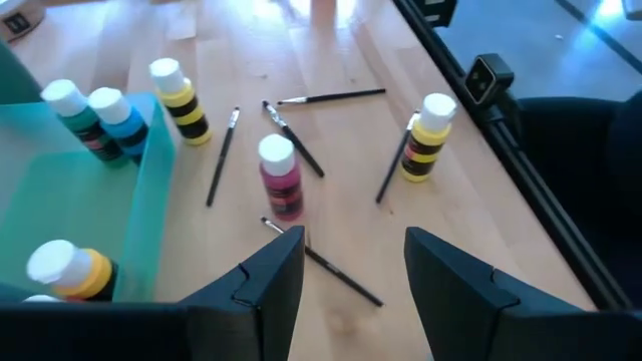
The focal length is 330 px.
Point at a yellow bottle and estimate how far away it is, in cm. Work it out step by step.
Pixel: (431, 128)
Edges: (411, 130), (443, 144)
Apparent span = sqrt((443 - 411)^2 + (144 - 130)^2) = 35 px
Physical span: about 3.2 cm
Distance from the camera = focal length * physical span / apparent span = 330 * 3.2 / 35 = 30.2 cm
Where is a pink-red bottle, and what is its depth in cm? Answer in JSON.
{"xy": [279, 164], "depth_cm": 25.0}
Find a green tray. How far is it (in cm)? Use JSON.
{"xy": [76, 201], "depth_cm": 34.2}
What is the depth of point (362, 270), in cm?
30.2
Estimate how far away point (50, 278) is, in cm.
20.0
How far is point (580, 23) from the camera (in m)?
1.951
